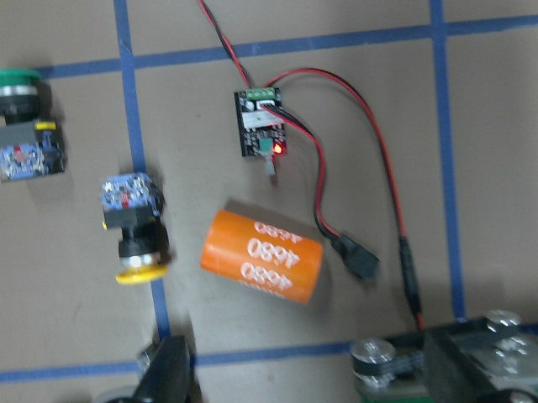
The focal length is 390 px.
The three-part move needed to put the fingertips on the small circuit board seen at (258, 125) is 2.3 centimeters left, 10.0 centimeters up and 14.5 centimeters forward.
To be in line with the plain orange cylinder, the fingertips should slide 1.1 centimeters left.
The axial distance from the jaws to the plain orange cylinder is 10.9 centimeters.
